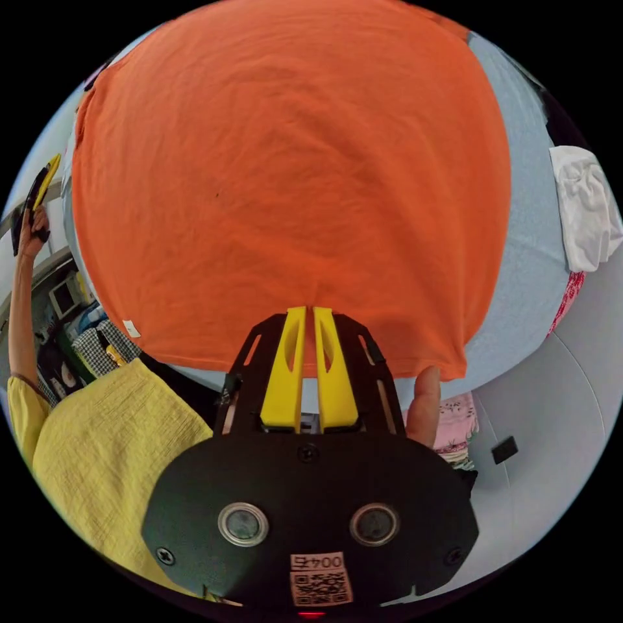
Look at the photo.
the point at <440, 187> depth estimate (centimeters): 15.5
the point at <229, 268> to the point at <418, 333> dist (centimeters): 31.0
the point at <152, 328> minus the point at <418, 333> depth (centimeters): 6.4
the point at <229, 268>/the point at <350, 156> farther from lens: point at <229, 268>
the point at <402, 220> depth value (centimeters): 18.7
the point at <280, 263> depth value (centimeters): 23.4
